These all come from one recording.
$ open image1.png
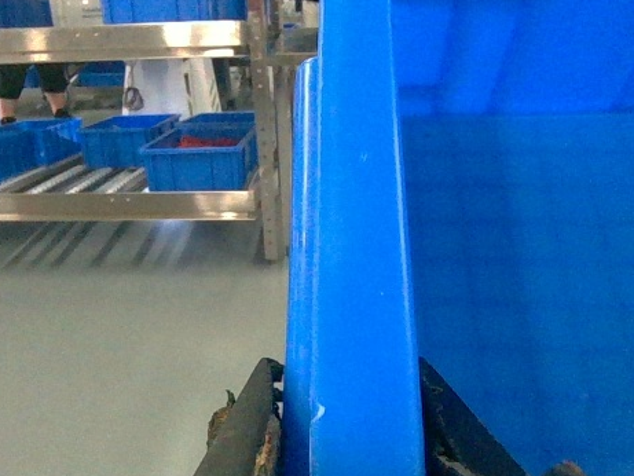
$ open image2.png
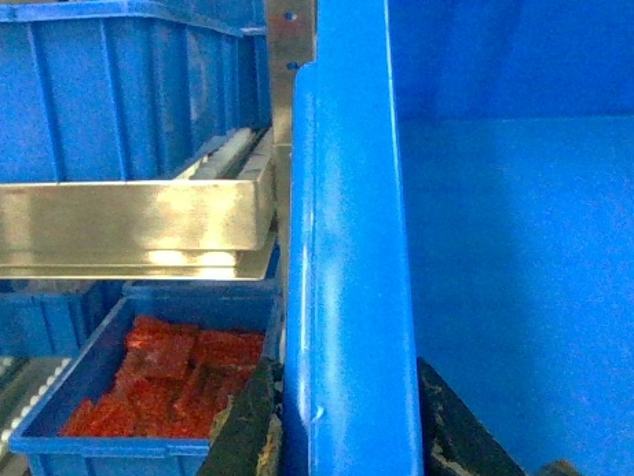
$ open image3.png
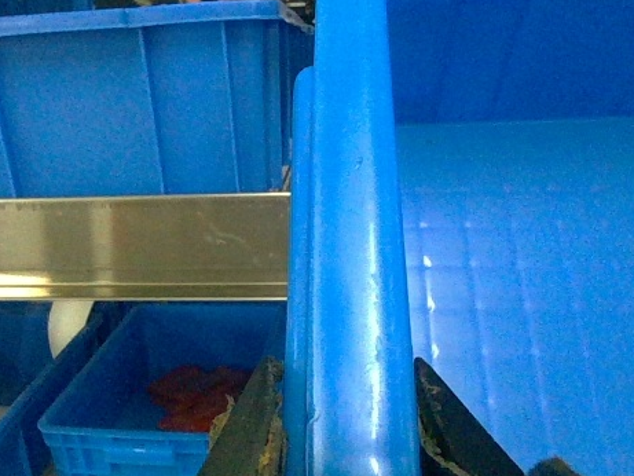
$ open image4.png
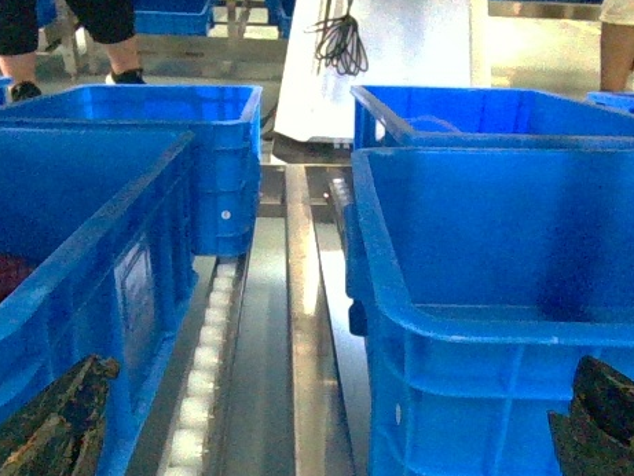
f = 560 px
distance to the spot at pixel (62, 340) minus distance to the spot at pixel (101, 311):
-5.6 centimetres
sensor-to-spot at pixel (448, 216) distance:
52.6 centimetres
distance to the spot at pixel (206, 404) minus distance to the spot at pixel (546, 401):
19.9 centimetres
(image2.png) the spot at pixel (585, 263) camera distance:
25.9 centimetres
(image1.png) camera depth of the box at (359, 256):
8.5 centimetres
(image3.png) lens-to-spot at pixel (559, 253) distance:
26.2 centimetres
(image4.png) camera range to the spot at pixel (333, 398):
43.9 centimetres
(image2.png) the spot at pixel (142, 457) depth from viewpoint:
75.7 centimetres
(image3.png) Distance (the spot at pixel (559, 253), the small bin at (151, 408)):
97.8 centimetres
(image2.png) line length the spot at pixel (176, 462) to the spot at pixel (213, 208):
44.4 centimetres
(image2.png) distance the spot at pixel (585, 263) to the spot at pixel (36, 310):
99.6 centimetres
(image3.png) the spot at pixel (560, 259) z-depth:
26.0 centimetres
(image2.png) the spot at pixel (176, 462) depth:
76.0 centimetres
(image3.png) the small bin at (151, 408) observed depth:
107.2 centimetres
